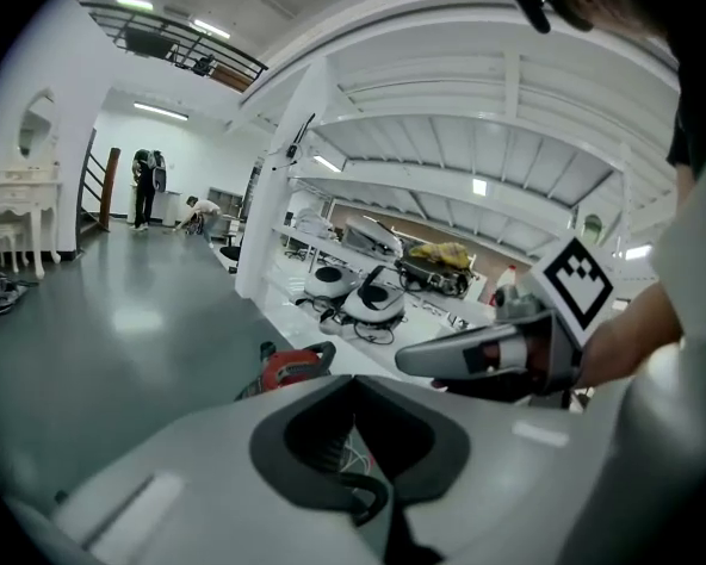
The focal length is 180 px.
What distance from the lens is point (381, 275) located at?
806 mm

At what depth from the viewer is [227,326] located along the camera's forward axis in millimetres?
1077

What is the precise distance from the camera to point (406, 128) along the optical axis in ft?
2.782

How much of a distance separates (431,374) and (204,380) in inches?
40.95

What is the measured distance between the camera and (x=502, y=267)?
4332mm

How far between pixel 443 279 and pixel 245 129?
5.232 m

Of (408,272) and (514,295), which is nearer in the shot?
(514,295)

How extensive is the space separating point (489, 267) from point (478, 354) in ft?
19.441

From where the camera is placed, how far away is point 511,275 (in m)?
0.600

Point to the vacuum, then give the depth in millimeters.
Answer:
(290, 366), 428 millimeters

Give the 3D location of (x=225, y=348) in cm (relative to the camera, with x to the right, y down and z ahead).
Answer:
(-75.5, 39.5, 89.8)

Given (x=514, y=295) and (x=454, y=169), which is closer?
(x=514, y=295)

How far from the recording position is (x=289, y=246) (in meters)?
5.071

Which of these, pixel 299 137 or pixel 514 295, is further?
pixel 299 137

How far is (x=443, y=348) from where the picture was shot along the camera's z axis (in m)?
0.119

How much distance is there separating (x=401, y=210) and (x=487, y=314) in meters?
0.990

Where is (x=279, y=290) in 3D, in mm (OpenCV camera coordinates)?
(-533, 56, 1248)

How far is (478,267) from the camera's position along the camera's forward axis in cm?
470.0
